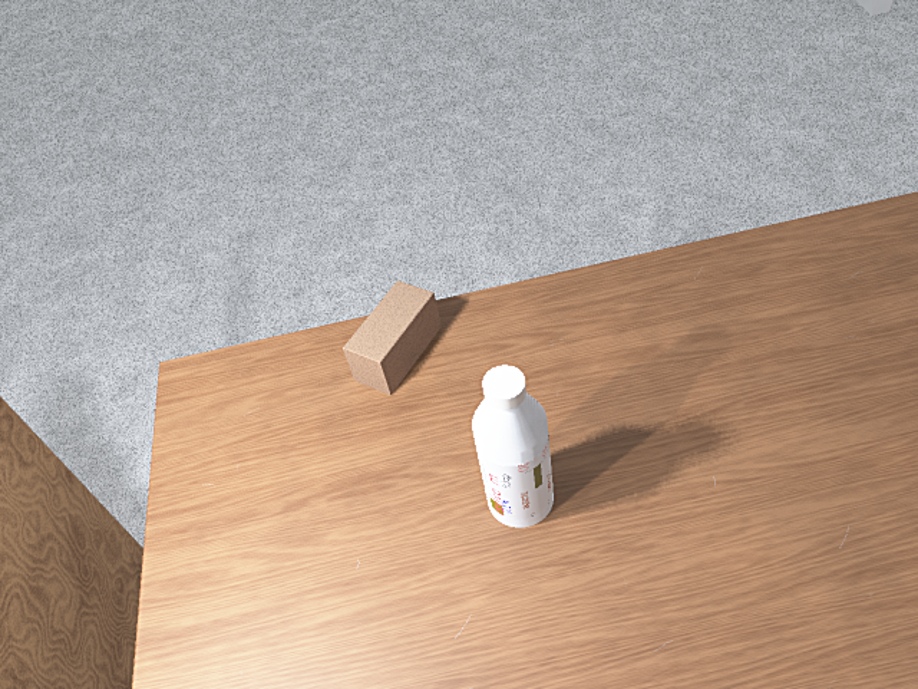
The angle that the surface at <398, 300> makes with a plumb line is 90°.
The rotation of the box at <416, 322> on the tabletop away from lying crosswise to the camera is 60°.
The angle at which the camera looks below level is 49°.
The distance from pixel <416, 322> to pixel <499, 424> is 8.9 inches.
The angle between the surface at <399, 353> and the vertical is 0°.
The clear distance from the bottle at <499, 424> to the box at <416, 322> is 5.6 inches.
